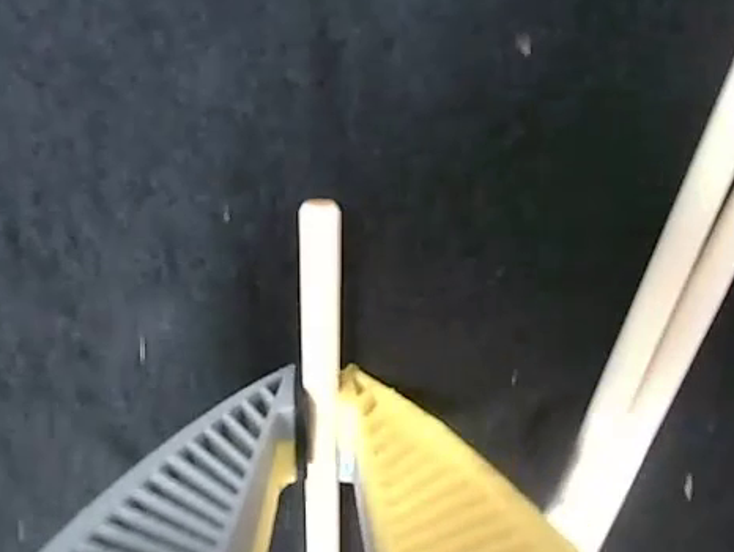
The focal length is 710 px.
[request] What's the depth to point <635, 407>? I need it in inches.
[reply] 4.5 inches
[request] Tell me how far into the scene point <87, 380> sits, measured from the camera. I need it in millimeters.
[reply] 106 millimeters
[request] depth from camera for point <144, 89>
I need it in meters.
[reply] 0.088 meters
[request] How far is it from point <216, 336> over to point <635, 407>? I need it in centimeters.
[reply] 6.7 centimeters
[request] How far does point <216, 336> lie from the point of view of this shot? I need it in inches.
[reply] 4.1 inches
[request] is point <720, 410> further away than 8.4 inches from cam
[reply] No
